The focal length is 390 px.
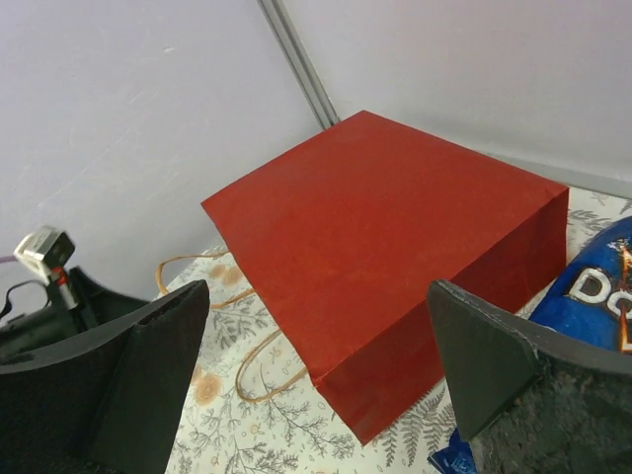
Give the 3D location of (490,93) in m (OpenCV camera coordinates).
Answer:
(0.217, -0.188, 0.487)

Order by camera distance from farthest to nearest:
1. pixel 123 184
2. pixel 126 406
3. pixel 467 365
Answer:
1. pixel 123 184
2. pixel 467 365
3. pixel 126 406

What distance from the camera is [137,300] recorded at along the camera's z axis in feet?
1.325

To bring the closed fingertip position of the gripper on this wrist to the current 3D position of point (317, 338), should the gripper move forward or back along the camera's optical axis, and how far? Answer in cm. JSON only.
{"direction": "forward", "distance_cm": 16.1}

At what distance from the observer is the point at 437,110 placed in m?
0.578

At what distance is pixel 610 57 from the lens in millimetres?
360

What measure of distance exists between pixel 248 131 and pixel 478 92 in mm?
409

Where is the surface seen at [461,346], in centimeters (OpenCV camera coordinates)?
(4.3, 3.2, 11.6)

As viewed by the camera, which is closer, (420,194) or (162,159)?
(420,194)

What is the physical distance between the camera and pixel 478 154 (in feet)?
1.256

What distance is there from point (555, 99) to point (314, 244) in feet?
1.050

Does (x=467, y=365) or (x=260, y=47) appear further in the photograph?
(x=260, y=47)

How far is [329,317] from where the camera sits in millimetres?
319

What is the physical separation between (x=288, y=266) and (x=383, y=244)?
9.3 cm

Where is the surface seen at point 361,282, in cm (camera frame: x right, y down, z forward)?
(3.6, 3.5, 33.0)

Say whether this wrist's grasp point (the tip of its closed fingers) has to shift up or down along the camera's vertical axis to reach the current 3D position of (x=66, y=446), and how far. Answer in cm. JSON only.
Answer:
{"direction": "down", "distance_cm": 1.9}

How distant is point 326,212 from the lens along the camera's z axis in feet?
1.337

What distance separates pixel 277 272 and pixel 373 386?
5.32 inches

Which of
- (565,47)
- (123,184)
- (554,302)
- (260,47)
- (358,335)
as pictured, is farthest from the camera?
(260,47)

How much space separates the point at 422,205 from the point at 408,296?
0.331 feet

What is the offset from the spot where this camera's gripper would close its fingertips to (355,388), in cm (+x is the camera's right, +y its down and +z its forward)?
(3.0, 9.9, 15.8)

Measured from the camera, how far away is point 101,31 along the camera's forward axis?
0.537m

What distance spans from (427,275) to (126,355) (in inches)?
10.21

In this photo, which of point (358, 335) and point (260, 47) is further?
point (260, 47)

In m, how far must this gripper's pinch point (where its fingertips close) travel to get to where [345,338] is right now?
0.163

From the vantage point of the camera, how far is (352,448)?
14.41 inches

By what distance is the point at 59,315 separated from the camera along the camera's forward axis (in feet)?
1.173
